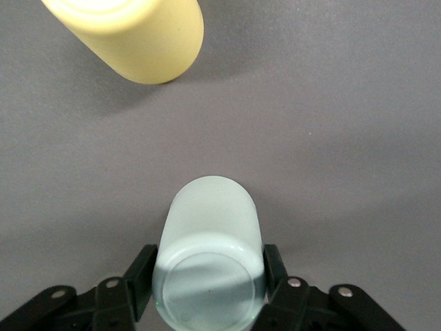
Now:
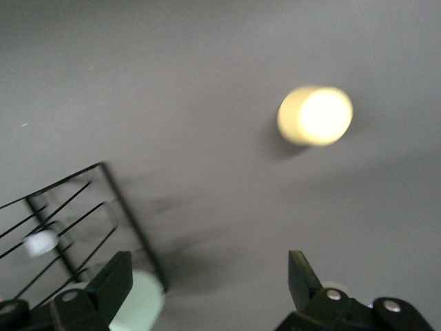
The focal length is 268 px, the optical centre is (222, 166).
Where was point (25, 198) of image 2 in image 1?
out of view
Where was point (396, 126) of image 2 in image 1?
[324, 67]
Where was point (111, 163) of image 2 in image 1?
out of view
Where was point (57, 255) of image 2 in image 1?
out of view
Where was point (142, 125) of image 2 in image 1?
out of view
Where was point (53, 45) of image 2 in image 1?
out of view
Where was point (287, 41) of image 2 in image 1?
out of view
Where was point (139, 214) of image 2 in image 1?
out of view
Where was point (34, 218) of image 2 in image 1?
out of view
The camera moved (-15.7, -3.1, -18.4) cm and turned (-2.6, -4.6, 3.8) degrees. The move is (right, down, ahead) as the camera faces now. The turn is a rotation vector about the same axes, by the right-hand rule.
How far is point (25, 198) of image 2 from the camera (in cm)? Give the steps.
In image 1: out of view, so can't triangulate
Depth by eye ≈ 39.9 cm
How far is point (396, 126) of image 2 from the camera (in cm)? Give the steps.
In image 1: (324, 67)
Lens distortion: small
With the camera's turn undone = (324, 67) rotated by (2.6, 4.6, -3.8) degrees = (344, 42)
Disparity in y = 42 - 126 = -84 px
Pixels from centre = 42 - 166 = -124 px
Depth = (focal length × move down - pixels from centre × move ahead) / disparity = (268 × (-3.1) - (-124) × (-18.4)) / (-84) = (-830.8 - 2281.6) / (-84) = -3112.4 / (-84) = 37.1 cm
